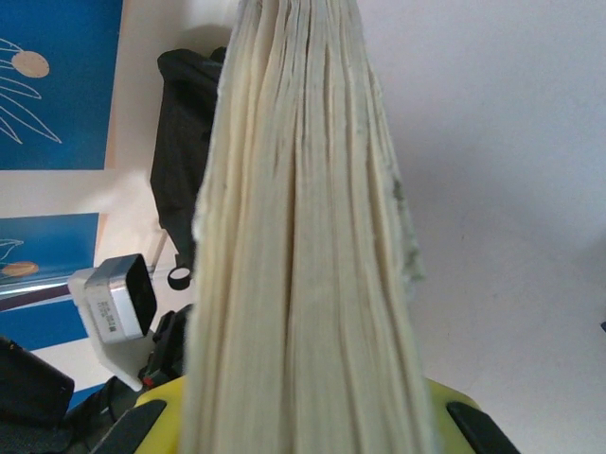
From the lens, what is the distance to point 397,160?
27.9 centimetres

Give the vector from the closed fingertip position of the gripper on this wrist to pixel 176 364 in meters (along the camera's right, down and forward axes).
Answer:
(-0.075, 0.049, 0.127)

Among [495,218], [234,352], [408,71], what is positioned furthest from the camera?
[408,71]

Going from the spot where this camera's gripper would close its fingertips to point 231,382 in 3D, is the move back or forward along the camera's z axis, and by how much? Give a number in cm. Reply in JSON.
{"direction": "back", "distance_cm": 3.1}

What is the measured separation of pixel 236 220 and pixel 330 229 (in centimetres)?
1.9

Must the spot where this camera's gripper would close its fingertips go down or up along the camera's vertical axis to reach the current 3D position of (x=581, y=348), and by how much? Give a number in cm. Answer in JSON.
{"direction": "down", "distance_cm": 3.0}

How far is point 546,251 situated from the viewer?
20.2 cm

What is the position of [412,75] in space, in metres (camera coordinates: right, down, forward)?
(0.080, -0.107, 0.262)

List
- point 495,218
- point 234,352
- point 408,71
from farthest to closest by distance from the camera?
point 408,71 > point 495,218 > point 234,352

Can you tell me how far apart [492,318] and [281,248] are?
20.8 centimetres

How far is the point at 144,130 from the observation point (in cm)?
57.3

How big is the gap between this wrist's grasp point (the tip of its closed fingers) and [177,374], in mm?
153

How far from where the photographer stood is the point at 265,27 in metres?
0.09

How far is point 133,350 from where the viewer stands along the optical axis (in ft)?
0.76

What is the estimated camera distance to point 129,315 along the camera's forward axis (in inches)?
8.28

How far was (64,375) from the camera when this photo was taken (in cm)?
24.4

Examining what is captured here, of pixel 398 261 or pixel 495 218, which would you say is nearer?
pixel 398 261

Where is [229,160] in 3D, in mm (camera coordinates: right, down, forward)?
(-15, -14, 79)

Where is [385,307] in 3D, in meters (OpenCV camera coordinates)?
(0.016, 0.015, 0.069)

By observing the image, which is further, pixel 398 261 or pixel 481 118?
pixel 481 118

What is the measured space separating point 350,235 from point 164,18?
47.7 cm

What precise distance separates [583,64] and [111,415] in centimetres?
33.2

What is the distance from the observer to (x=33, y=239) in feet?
2.28

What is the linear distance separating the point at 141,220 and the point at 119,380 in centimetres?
57.8

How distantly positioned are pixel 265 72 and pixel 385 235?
0.151ft

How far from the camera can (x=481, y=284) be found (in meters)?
0.23

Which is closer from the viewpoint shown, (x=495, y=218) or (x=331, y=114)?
(x=331, y=114)
